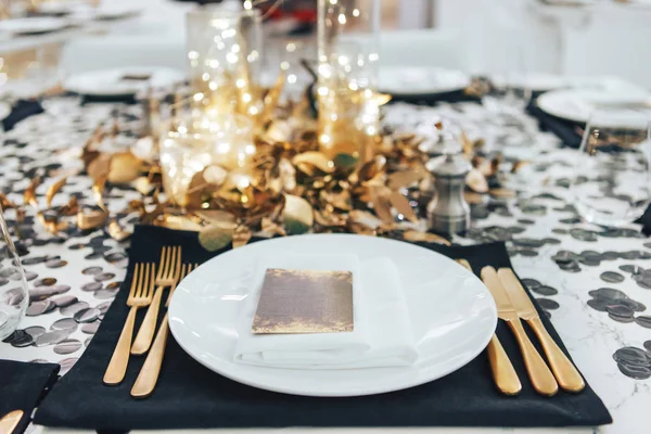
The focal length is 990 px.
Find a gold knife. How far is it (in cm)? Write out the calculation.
Pixel: (499, 360)
Edge pixels: (462, 259), (512, 394)
Apparent size = sqrt((512 - 462)^2 + (394 - 259)^2) = 144 px
True size: about 11.7 cm
Distance = focal length * true size / apparent size = 990 * 11.7 / 144 = 80.4 cm
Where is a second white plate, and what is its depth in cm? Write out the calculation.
Pixel: (426, 296)
Edge pixels: (169, 316), (495, 316)
Apparent size = 495 - 169 = 326 px
True size: about 28.0 cm
Distance = focal length * true size / apparent size = 990 * 28.0 / 326 = 85.0 cm
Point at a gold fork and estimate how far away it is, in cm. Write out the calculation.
Pixel: (156, 350)
Edge pixels: (139, 397), (188, 264)
Apparent size = sqrt((188 - 139)^2 + (397 - 264)^2) = 142 px
True size: about 11.6 cm
Distance = focal length * true size / apparent size = 990 * 11.6 / 142 = 80.9 cm
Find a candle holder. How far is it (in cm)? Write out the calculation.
Pixel: (226, 60)
Edge pixels: (218, 11), (233, 112)
Apparent size = sqrt((233 - 218)^2 + (112 - 11)^2) = 102 px
True size: about 14.1 cm
Distance = focal length * true size / apparent size = 990 * 14.1 / 102 = 136.9 cm
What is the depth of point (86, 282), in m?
1.00
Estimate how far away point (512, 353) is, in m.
0.84
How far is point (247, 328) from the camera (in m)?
0.81
